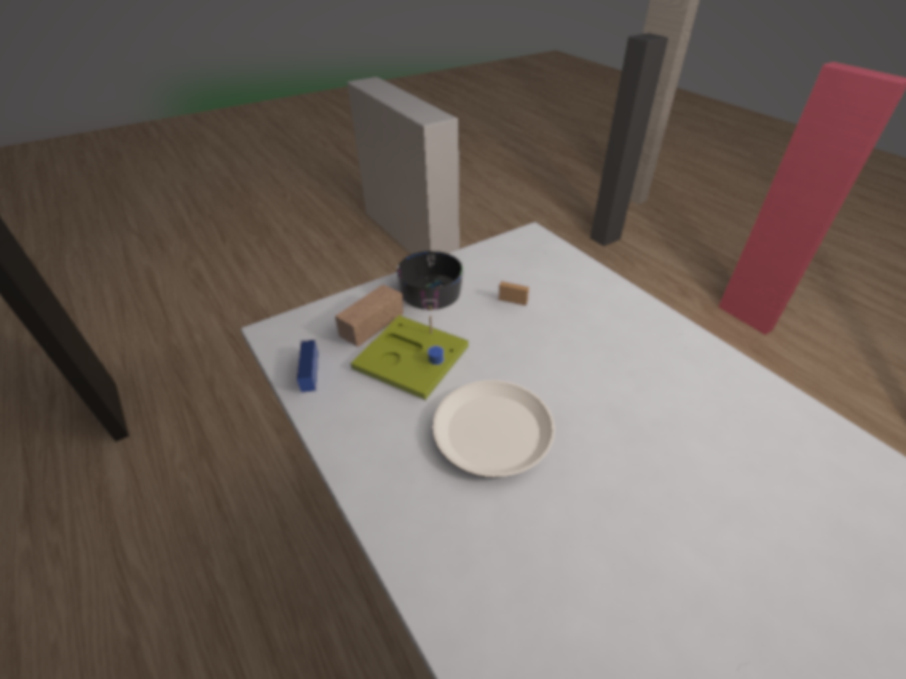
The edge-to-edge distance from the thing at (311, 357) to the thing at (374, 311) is 4.7 cm.
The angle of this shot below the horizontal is 42 deg.
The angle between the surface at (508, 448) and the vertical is 90 deg.
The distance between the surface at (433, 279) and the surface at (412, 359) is 23.8 cm.
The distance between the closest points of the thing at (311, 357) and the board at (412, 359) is 5.2 cm.
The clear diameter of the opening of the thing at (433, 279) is 11.9 cm.
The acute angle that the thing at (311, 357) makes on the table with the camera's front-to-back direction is 8 deg.
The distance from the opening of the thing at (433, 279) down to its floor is 5.1 cm.
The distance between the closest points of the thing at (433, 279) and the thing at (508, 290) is 6.8 cm.
